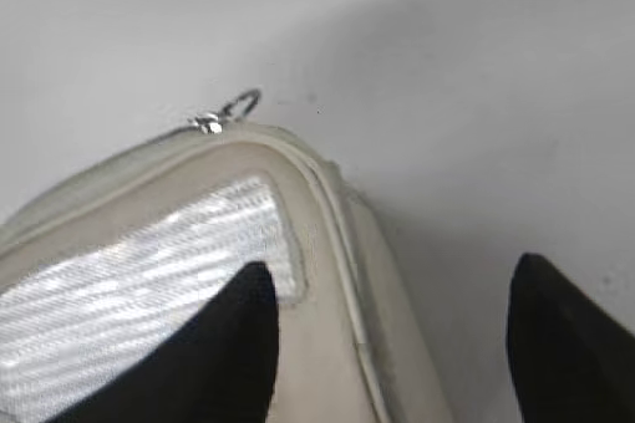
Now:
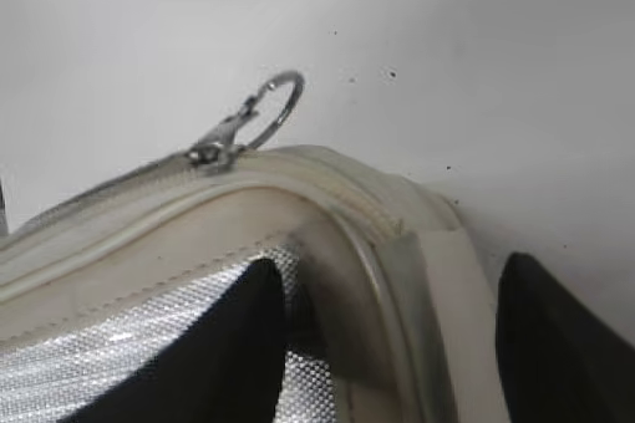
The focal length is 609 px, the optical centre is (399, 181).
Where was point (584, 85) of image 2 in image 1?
[456, 106]
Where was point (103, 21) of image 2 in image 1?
[77, 62]
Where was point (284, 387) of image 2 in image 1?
[264, 266]
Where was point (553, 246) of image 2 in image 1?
[439, 221]
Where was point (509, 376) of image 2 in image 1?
on the gripper
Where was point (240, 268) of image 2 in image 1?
[232, 199]
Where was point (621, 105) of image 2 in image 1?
[482, 120]
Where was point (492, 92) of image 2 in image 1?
[393, 113]
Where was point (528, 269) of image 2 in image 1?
on the gripper
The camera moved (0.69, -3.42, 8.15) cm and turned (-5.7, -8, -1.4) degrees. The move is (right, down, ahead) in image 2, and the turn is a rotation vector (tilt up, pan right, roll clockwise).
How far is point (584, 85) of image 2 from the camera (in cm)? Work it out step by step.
In image 1: (456, 106)
Lens distortion: small
With the camera's turn undone = (456, 106) rotated by (5.7, 8, 1.4) degrees = (548, 43)
Parallax in y = 43 − 85 = -42 px
Pixels from centre = 43 − 181 = -138 px
Depth = (focal length × move down − pixels from centre × move ahead) / parallax = (609 × (-3.42) − (-138) × 8.15) / (-42) = (-2082.78 − (-1124.7)) / (-42) = -958.08 / (-42) = 22.8 cm
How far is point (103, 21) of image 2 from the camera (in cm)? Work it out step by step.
In image 1: (77, 62)
Lens distortion: small
With the camera's turn undone = (77, 62) rotated by (5.7, 8, 1.4) degrees = (176, 0)
Parallax in x = 176 − 103 = 73 px
Pixels from centre = 176 − 399 = -223 px
Depth = (focal length × move right − pixels from centre × move ahead) / parallax = (609 × 0.69 − (-223) × 8.15) / 73 = (420.21 − (-1817.45)) / 73 = 2237.66 / 73 = 30.7 cm
